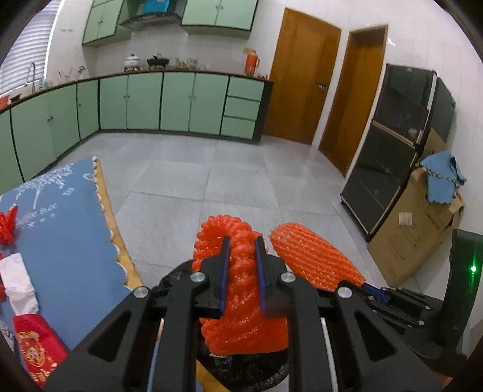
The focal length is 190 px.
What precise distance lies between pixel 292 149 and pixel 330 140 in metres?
0.730

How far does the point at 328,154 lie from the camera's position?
2.447 meters

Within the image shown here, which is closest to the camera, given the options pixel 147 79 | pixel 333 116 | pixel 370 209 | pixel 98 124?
pixel 370 209

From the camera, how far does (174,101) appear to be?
1768mm

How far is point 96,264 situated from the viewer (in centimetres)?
16.3

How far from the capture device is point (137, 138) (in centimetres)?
179.6

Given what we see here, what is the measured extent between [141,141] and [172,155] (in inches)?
21.59

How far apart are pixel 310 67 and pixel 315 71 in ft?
0.302

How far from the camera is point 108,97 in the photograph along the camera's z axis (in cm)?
159.9

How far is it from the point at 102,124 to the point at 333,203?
281.6 centimetres

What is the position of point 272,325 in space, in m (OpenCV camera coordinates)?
(0.017, 0.074, 0.088)

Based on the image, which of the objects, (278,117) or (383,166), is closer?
(383,166)

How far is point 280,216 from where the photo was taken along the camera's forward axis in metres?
1.143

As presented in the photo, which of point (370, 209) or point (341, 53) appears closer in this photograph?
point (370, 209)

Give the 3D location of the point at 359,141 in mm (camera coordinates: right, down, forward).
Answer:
(1422, -699, 1875)

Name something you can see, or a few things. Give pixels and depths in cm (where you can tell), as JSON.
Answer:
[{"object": "white tissue", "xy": [18, 280]}, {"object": "orange foam fruit net", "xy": [242, 290]}, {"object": "red packet", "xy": [36, 346]}, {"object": "black cabinet", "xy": [393, 157], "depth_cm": 86.2}, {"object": "cardboard box", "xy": [423, 235]}, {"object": "blue cloth", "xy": [61, 223]}]

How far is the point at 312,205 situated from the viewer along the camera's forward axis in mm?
1317

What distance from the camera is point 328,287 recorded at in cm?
16.5
